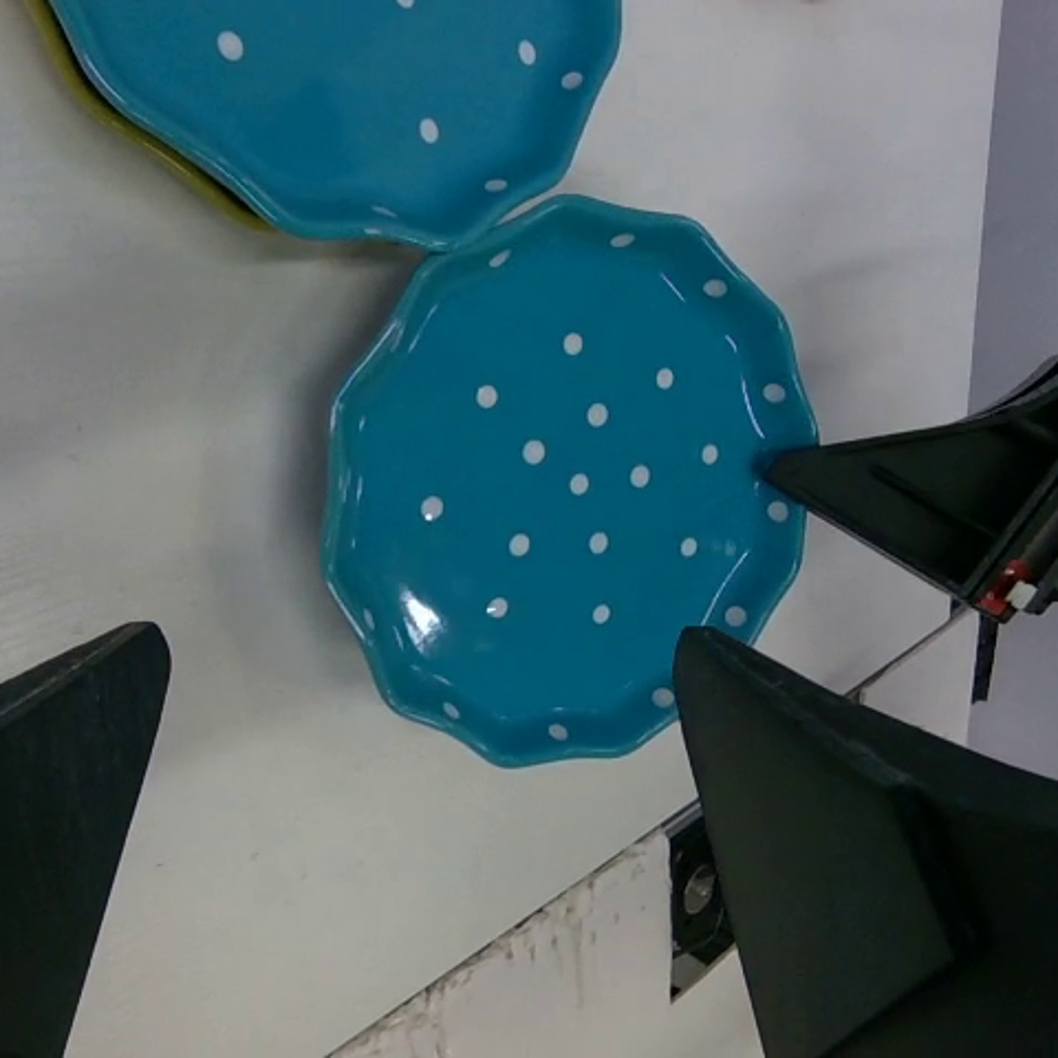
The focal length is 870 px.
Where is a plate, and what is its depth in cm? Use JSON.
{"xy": [576, 395], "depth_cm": 30.0}
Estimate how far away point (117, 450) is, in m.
0.250
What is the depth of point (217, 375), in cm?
26.3
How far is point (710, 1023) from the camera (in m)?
0.546
